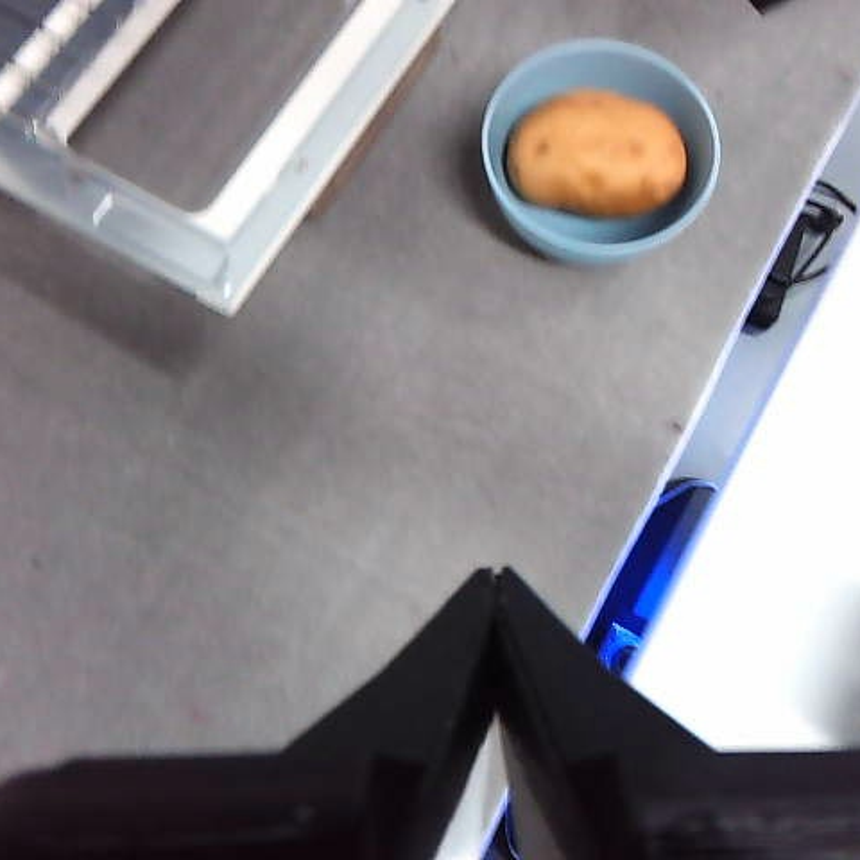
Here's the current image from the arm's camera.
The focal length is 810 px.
The distance from the fingertips to the blue bowl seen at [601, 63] is 15.2 inches.
